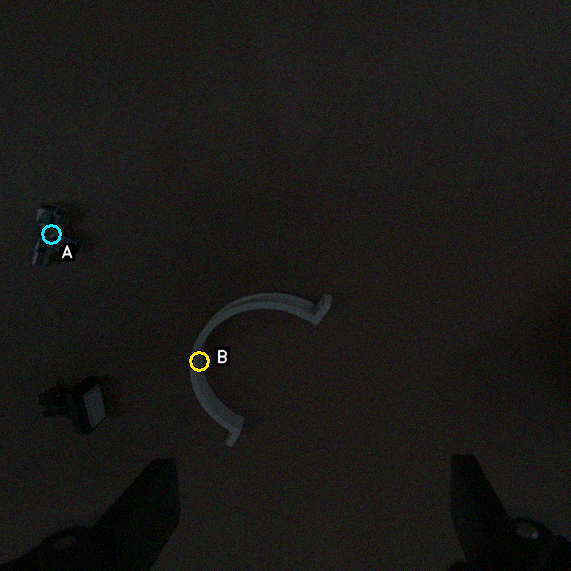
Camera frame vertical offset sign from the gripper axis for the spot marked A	Up.
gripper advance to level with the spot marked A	25.8 cm.
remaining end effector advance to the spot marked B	30.1 cm.
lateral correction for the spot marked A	Left.
